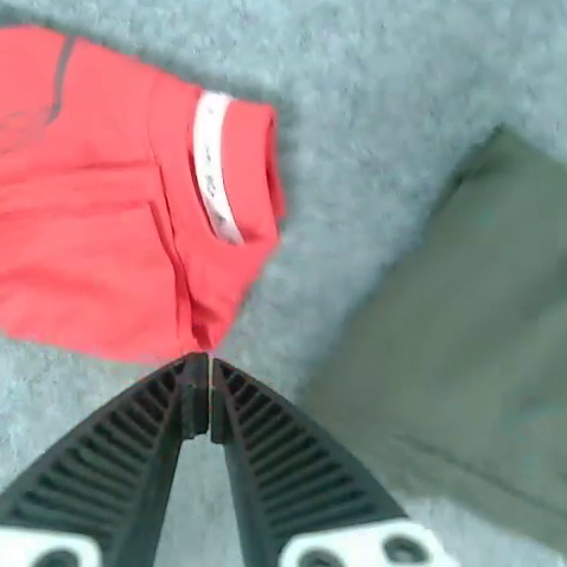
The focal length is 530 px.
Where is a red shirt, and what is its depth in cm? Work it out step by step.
Position in the image: (30, 210)
Opposite edges: (37, 340), (79, 39)
Size in the image = √((79 − 37)² + (340 − 39)²) = 304 px
Real size ≈ 12.8 cm
Distance = focal length × real size ÷ size in the image = 530 × 12.8 ÷ 304 = 22.3 cm
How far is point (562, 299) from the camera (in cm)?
24.8
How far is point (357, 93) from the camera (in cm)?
24.1
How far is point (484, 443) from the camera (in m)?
0.256
